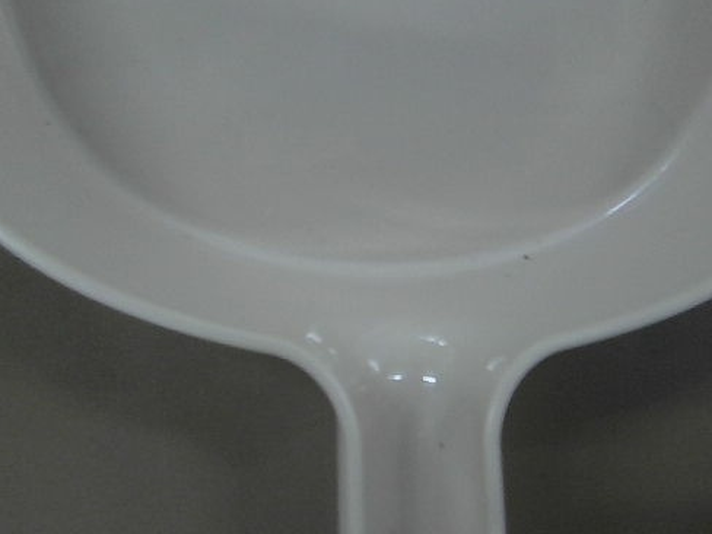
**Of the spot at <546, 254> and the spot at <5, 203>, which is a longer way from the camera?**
Probably the spot at <546, 254>.

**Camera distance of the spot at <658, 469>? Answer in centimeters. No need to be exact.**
Looks like 19 centimeters.

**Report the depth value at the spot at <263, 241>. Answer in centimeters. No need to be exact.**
I'd say 17 centimeters.

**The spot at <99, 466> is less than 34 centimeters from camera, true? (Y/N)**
Y

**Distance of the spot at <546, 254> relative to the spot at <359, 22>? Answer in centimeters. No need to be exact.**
They're about 8 centimeters apart.

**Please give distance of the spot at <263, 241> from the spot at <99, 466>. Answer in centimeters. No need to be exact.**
Roughly 8 centimeters.

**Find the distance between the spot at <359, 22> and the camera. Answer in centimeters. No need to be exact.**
Maybe 17 centimeters.

